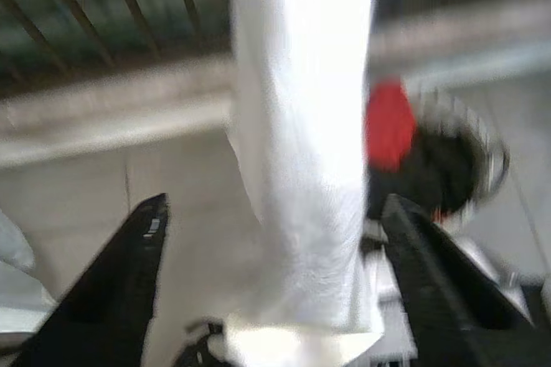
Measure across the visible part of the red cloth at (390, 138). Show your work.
Real size: about 19.9 cm
Endpoints: (390, 81), (390, 170)
Apparent size = 170 - 81 = 89 px
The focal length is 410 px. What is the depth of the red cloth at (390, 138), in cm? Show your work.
Distance from the camera = focal length * real size / apparent size = 410 * 19.9 / 89 = 91.7 cm
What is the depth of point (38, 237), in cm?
132.5
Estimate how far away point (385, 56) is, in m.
1.060
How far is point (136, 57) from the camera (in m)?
1.112
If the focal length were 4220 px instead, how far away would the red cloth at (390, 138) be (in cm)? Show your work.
Distance from the camera = focal length * real size / apparent size = 4220 * 19.9 / 89 = 943.6 cm
